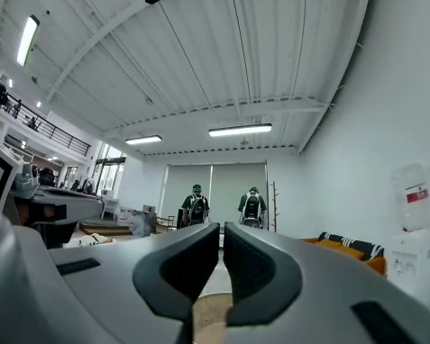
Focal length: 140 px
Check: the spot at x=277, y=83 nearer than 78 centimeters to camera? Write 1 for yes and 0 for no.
0

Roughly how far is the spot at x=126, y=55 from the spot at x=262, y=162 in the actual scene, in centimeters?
395.7 centimeters

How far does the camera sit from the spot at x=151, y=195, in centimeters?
467.6 centimeters

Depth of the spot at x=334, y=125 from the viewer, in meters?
1.673 meters

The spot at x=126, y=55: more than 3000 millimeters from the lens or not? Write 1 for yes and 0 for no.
0

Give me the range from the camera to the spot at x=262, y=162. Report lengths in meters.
3.884 meters

